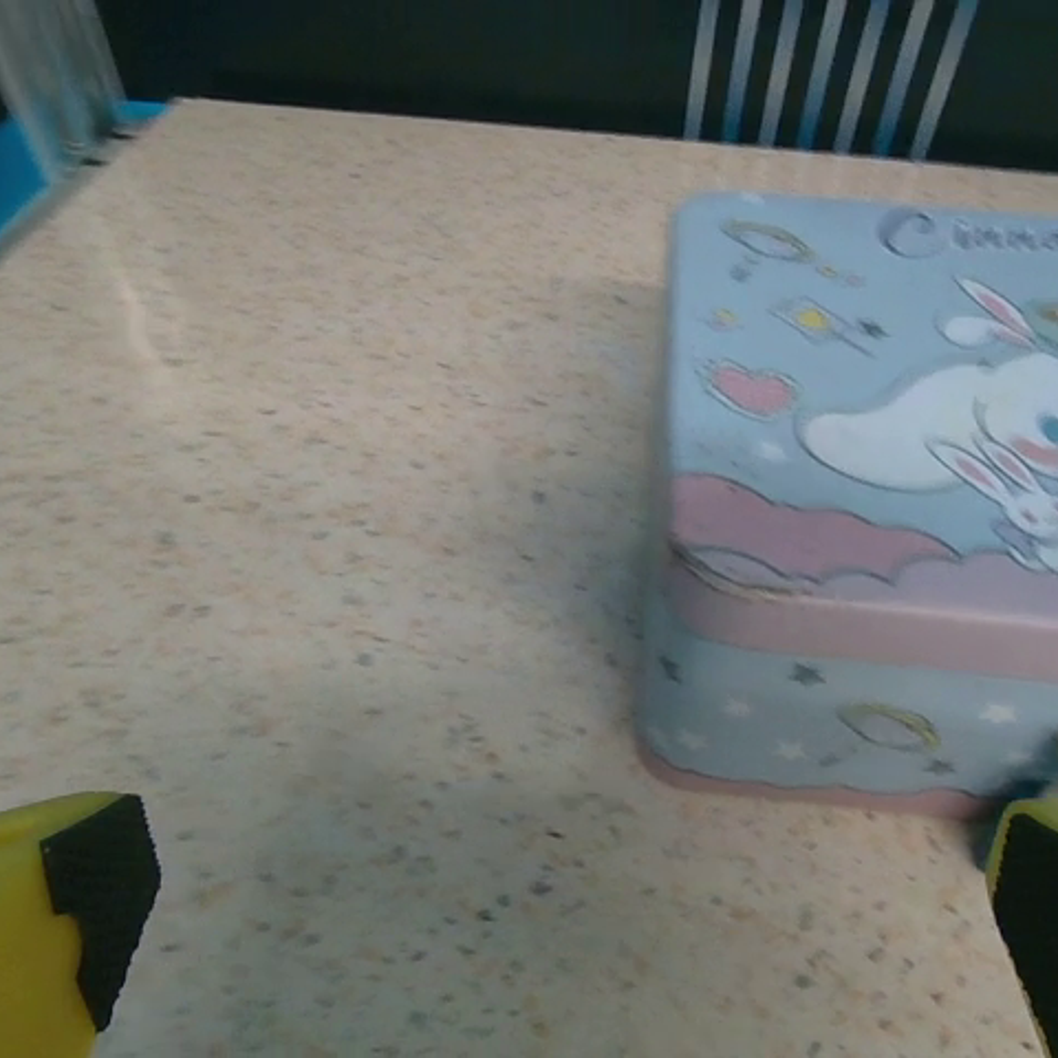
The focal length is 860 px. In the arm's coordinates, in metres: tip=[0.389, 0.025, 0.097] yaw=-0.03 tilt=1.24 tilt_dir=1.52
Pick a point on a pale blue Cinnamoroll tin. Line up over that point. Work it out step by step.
Pale blue Cinnamoroll tin: at (953, 530)
Spot straight below the gripper: (542, 1041)
Gap right in the image ~ 0.064 m
Gap up in the image ~ 0.058 m
Image right, in the arm's axes = (cos(yaw), sin(yaw)) = (cos(-0.03), sin(-0.03)) = (1.000, -0.030)
Image up, in the arm's axes = (-sin(yaw), cos(yaw)) = (0.030, 1.000)
Move = gap right * image right + gap up * image up = 0.064 * (1.000, -0.030) + 0.058 * (0.030, 1.000) = (0.066, 0.056) m
New position = tip + move = (0.389, 0.025) + (0.066, 0.056) = (0.455, 0.081) m
Distance to move = sqrt(0.066**2 + 0.056**2) = 0.087 m
Lined up before moving (within 0.02 m)? 0.087 >= 0.02, so no
